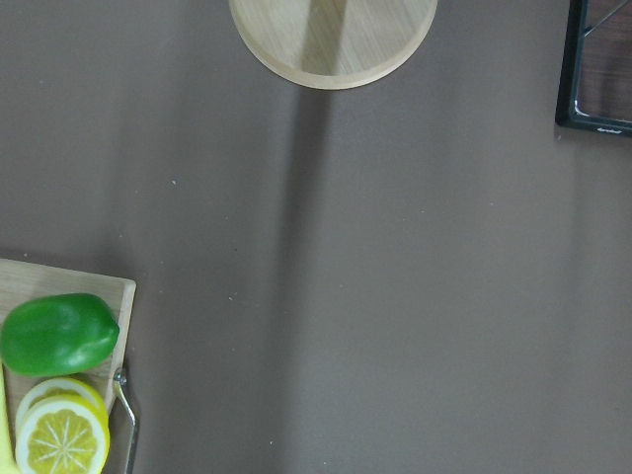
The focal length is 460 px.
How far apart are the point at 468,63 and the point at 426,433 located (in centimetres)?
26.1

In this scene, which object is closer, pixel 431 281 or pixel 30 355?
pixel 30 355

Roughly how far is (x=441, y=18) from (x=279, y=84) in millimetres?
126

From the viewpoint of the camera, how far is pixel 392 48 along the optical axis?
0.318 metres

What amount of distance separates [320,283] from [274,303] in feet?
0.116

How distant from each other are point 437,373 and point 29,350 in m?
0.255

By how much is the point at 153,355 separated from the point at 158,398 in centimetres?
2.9

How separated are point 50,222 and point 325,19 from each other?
0.242m

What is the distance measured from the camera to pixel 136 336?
0.320 meters

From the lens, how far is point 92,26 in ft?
1.096

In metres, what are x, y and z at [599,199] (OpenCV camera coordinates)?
(0.198, -0.025, 0.319)

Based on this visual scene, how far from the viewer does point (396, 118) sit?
32.6cm

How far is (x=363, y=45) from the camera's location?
318mm

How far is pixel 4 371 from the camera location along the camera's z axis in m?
0.302

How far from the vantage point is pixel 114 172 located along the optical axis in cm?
32.7

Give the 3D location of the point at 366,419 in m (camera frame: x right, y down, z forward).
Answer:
(0.034, 0.126, 0.313)

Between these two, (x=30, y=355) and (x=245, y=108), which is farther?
(x=245, y=108)

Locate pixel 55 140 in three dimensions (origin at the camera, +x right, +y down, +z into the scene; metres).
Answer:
(-0.189, -0.069, 0.329)

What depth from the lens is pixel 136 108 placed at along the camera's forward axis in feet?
1.082

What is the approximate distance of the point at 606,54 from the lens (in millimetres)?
320

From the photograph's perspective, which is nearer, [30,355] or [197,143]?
[30,355]
